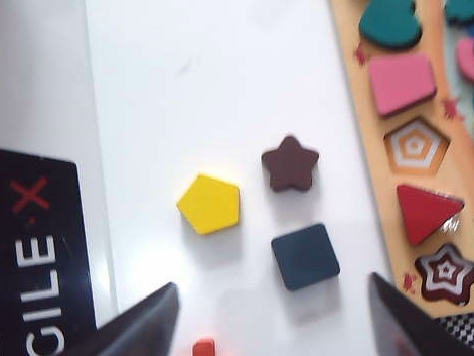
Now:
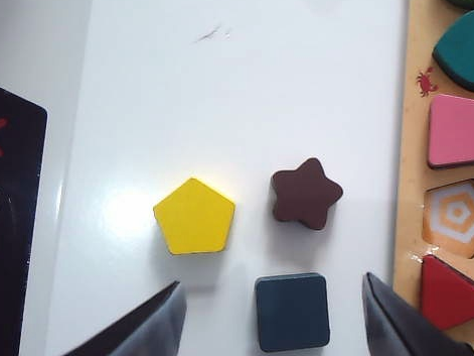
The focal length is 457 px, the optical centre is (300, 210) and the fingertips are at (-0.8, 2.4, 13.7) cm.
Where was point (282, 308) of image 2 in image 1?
[295, 255]
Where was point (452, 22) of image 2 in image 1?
[367, 4]
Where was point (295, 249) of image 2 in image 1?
[295, 208]
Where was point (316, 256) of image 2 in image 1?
[313, 209]
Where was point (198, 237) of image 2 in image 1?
[216, 217]
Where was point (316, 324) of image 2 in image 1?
[325, 260]
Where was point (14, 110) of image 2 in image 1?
[51, 170]
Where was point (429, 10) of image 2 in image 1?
[348, 2]
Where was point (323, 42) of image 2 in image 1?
[274, 48]
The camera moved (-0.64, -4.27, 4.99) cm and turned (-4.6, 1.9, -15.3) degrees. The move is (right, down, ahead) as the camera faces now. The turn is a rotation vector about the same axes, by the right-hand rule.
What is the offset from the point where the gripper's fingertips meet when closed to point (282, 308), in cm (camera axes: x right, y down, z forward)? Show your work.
Same point in image 1: (295, 255)
Lens distortion: small
Without the rotation = (295, 255) rotated by (4.6, -1.9, 15.3) degrees = (273, 214)
Shift in y = 214 - 308 = -94 px
Pixels from centre = 214 - 210 = 4 px
Depth = (focal length · move down - pixels from centre · move ahead) / shift = (457 · (-4.27) - 4 · 4.99) / (-94) = (-1951.39 - 19.96) / (-94) = -1971.35 / (-94) = 21.0 cm
Right of the camera = (x - centre x) · depth / focal length = (282 - 300) · 21.0 / 457 = -0.8 cm
Down from the camera = (y - centre y) · depth / focal length = (308 - 210) · 21.0 / 457 = 4.5 cm
From the fingertips = (right, down, depth) - fingertips = (-0.8, 4.5, 21.0) - (-0.8, 2.4, 13.7) = (0.0, 2.1, 7.3) cm
Would closing now pinch that exact spot? no
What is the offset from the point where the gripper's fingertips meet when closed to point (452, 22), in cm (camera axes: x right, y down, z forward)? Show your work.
Same point in image 1: (367, 4)
Lens distortion: small
Without the rotation = (367, 4) rotated by (4.6, -1.9, 15.3) degrees = (413, -16)
Shift in x = 413 - 452 = -39 px
Pixels from centre = 413 - 300 = 113 px
Depth = (focal length · move right - pixels from centre · move ahead) / shift = (457 · (-0.64) - 113 · 4.99) / (-39) = (-292.48 - 563.87) / (-39) = -856.35 / (-39) = 22.0 cm
Right of the camera = (x - centre x) · depth / focal length = (452 - 300) · 22.0 / 457 = 7.3 cm
Down from the camera = (y - centre y) · depth / focal length = (22 - 210) · 22.0 / 457 = -9.1 cm
From the fingertips = (right, down, depth) - fingertips = (7.3, -9.1, 22.0) - (-0.8, 2.4, 13.7) = (8.1, -11.5, 8.3) cm
Would closing now pinch that exact spot? no
